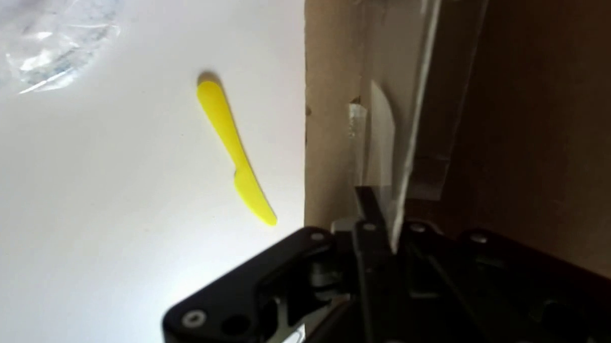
Of the point at <346, 233> and the point at <182, 307>, which has the smaller depth? the point at <182, 307>
depth from camera for the point at <260, 219>
Round it. Say it as you would aloud. forty-one centimetres
Does this frame include the yellow knife? yep
